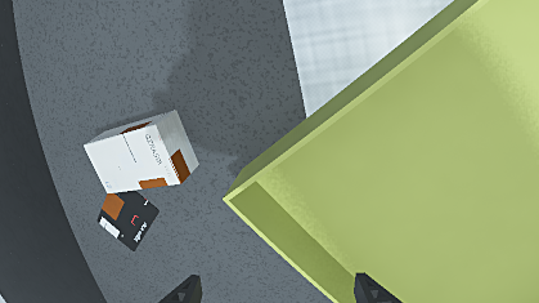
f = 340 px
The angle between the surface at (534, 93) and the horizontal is 0 degrees.
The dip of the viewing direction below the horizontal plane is 59 degrees.
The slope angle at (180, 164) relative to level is 89 degrees.
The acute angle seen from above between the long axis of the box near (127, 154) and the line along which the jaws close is 18 degrees.
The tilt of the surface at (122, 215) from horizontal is 0 degrees.
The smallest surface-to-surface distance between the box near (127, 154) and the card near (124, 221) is 0.7 cm.
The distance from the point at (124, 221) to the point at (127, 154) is 11.8 cm.
